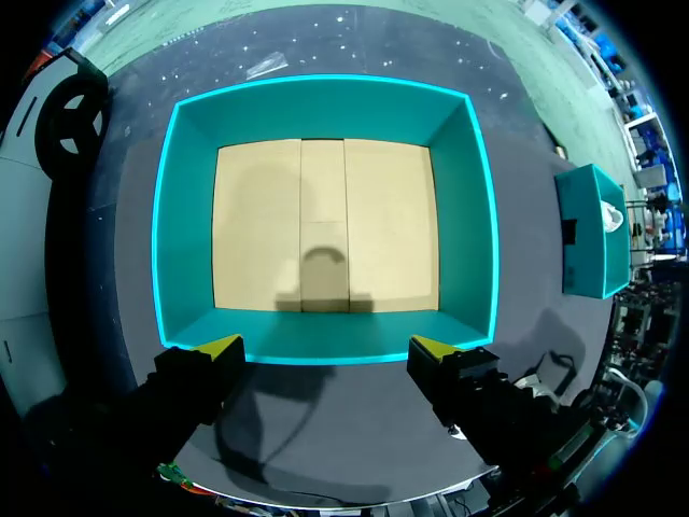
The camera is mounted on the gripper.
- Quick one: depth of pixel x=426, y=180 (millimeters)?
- Depth: 328 mm.
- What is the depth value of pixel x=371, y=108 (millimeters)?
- 244 mm.
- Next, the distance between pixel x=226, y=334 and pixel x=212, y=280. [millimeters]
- About 125 mm apart.
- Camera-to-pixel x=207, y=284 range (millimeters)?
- 304 mm or so.
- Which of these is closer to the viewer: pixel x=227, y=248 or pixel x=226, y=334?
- Pixel x=226, y=334, by the look of it.
